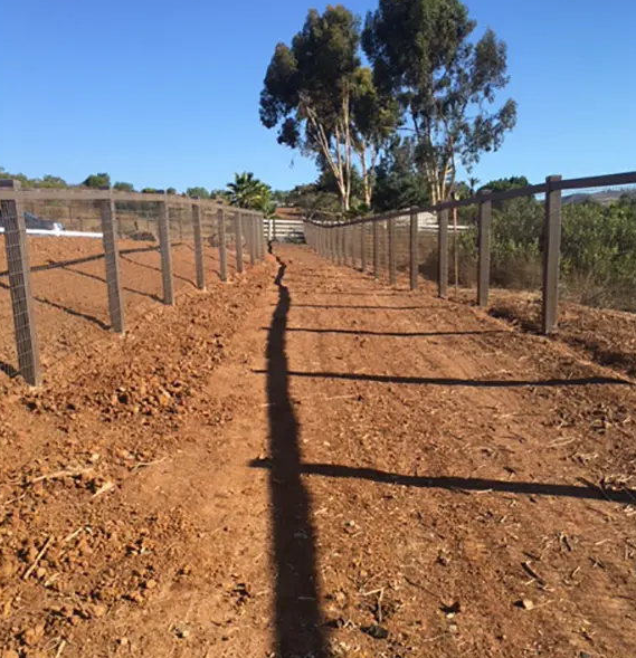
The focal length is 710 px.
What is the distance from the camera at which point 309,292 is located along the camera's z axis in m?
13.6

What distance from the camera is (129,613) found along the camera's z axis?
8.83 feet

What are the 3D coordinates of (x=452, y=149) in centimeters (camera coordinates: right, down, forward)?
(741, -994, 3903)

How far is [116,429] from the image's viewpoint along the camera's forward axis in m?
4.69

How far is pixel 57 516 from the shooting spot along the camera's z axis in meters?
3.42

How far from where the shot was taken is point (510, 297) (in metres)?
11.0

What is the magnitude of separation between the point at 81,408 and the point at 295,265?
20.0 metres

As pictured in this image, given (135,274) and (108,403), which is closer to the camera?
(108,403)

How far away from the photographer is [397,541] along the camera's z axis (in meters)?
3.24

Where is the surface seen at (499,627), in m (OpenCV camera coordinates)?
(0.67, 1.10, 2.60)

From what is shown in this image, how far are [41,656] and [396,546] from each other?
59.8 inches

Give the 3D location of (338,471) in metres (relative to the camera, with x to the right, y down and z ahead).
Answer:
(0.11, 0.82, 4.03)

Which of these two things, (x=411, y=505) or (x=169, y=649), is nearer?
(x=169, y=649)

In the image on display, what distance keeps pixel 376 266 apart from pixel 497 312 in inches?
326

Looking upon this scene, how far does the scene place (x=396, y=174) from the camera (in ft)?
187

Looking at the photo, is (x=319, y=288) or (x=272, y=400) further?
(x=319, y=288)

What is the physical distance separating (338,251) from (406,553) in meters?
24.8

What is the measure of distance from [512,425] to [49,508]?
2976 mm

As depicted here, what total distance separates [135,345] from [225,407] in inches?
93.7

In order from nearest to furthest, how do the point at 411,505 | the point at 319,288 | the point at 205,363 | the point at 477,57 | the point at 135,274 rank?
the point at 411,505 < the point at 205,363 < the point at 135,274 < the point at 319,288 < the point at 477,57

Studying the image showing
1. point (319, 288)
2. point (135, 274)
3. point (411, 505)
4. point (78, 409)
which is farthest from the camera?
point (319, 288)

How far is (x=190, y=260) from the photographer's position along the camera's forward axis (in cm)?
1509

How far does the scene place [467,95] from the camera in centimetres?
3857
